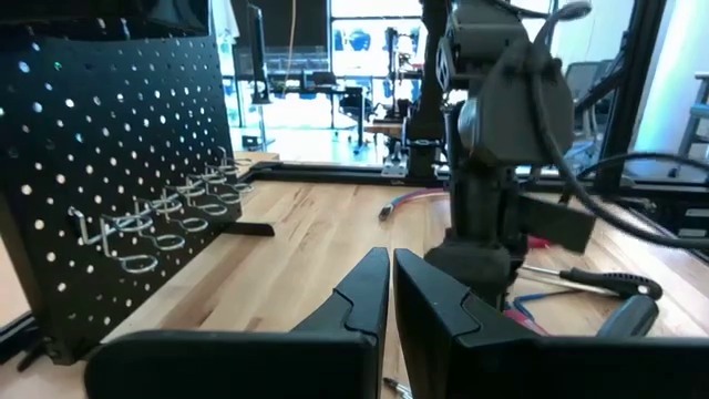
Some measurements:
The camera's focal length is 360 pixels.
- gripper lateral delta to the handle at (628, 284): right by 0.294 m
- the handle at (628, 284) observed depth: 0.399 m
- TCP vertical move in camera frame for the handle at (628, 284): down
